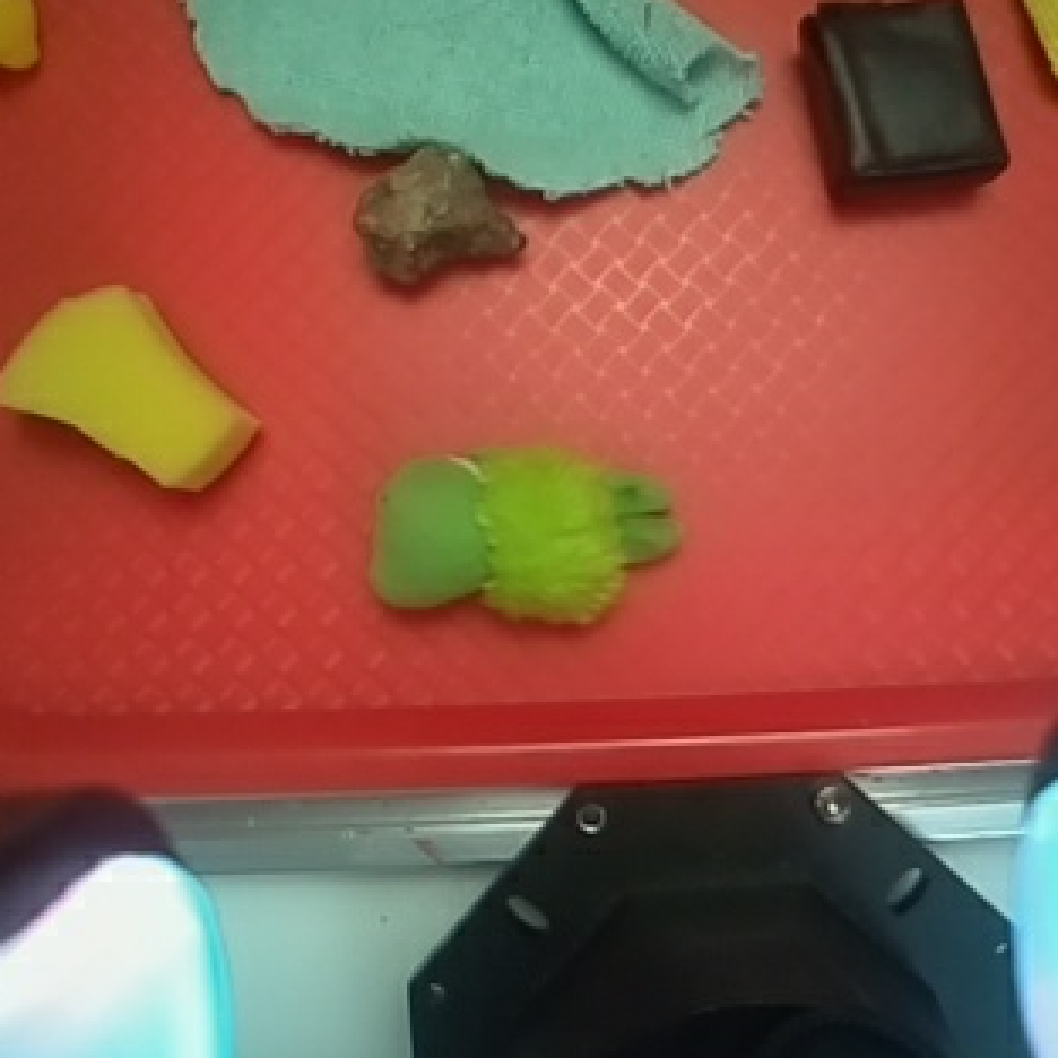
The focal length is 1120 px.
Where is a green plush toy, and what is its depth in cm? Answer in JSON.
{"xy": [520, 530], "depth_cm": 26.1}
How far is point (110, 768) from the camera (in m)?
0.275
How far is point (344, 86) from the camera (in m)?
0.297
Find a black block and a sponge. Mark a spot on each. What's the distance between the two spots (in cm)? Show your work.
Black block: at (910, 93), depth ≈ 28.4 cm
Sponge: at (123, 384), depth ≈ 27.2 cm
Difference across the image ≈ 21.0 cm
Depth difference = 28.4 − 27.2 = 1.2 cm
Total distance = √(difference across the image² + depth difference²) = √(21.0² + 1.2²) = 21.0 cm
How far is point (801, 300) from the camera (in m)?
0.298
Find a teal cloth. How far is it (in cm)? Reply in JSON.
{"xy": [428, 11], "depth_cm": 29.9}
